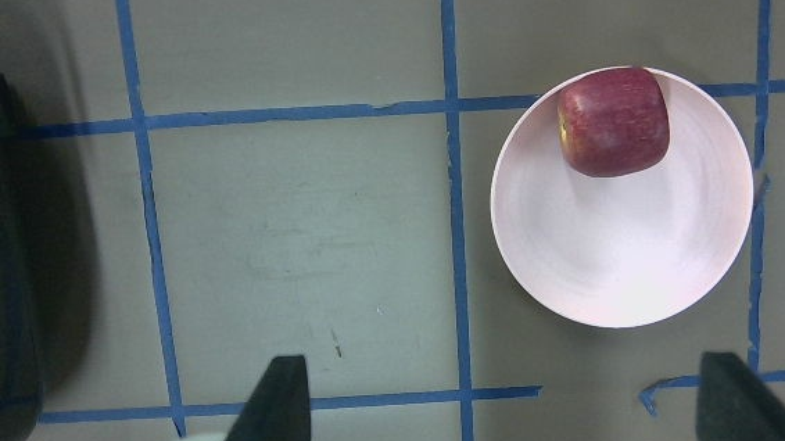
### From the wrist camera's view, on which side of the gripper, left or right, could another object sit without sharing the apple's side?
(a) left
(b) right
a

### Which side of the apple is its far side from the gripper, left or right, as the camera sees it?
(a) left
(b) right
b

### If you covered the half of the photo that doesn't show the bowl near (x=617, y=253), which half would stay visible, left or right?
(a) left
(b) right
b

